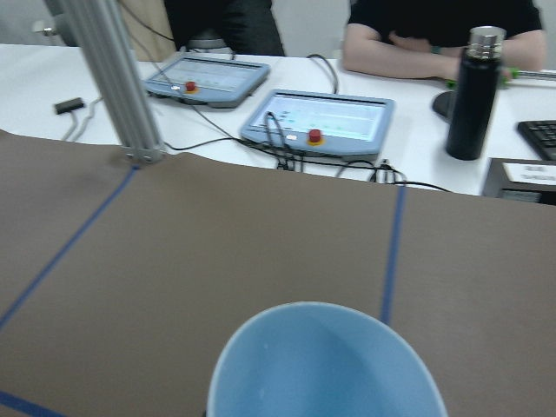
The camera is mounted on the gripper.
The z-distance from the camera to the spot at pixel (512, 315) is 15.5 in.
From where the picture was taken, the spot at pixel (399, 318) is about 15.9 in away.
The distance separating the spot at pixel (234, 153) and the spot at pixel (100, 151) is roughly 10.2 in.
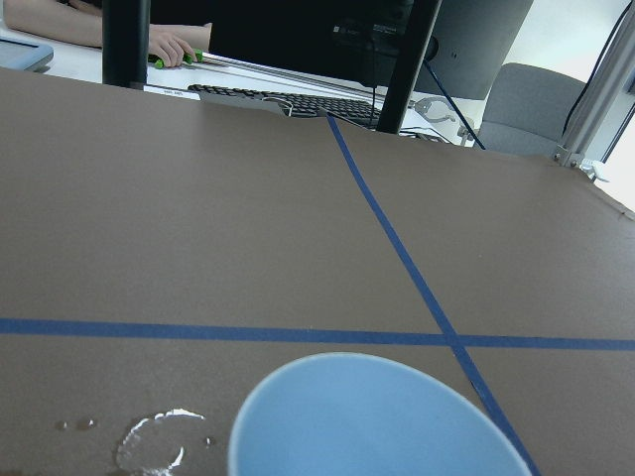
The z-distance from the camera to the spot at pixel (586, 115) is 26.0 in.
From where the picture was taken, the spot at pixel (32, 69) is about 30.1 in away.
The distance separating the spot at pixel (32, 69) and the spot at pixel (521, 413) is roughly 34.2 in.
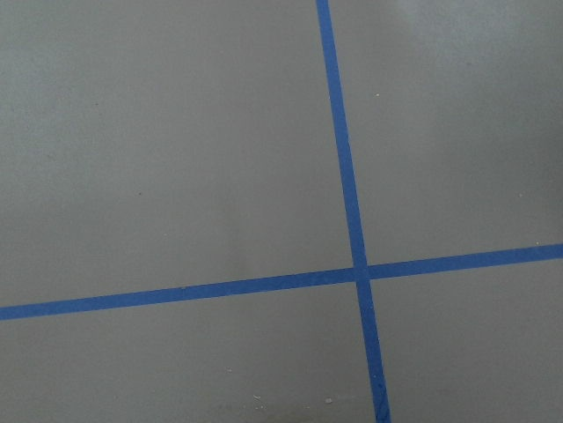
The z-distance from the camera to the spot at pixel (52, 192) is 13.4 in.
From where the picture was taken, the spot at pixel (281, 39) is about 13.5 in away.
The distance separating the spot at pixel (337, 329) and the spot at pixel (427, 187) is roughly 4.9 in.
